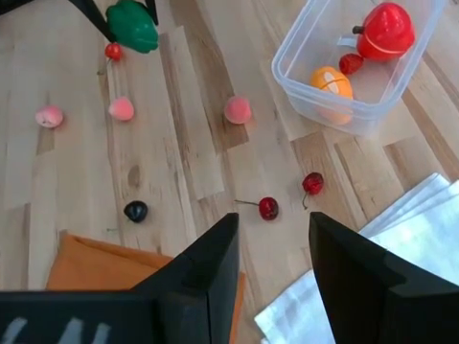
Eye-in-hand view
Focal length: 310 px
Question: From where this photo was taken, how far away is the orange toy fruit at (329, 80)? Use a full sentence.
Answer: The depth of the orange toy fruit at (329, 80) is 335 millimetres.

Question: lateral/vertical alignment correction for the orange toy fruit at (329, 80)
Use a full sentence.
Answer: The end effector points straight at the orange toy fruit at (329, 80) after shifting 75 millimetres to the right and 31 millimetres up.

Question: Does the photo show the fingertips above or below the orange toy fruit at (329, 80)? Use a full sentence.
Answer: The fingertips appear below the orange toy fruit at (329, 80) in the photo.

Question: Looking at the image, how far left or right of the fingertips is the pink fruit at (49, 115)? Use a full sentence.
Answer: The off-center distance of the pink fruit at (49, 115) from the gripper centerline is 291 millimetres to the left.

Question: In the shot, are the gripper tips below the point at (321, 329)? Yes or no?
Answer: No.

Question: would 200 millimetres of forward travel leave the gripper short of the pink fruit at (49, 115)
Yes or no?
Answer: Yes.

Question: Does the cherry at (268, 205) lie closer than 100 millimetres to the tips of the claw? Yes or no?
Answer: No.

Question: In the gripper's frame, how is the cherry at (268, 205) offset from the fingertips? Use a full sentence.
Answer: Using the gripper's own axes, the move from the fingertips to the cherry at (268, 205) is 10 millimetres to the right, 89 millimetres down and 194 millimetres forward.

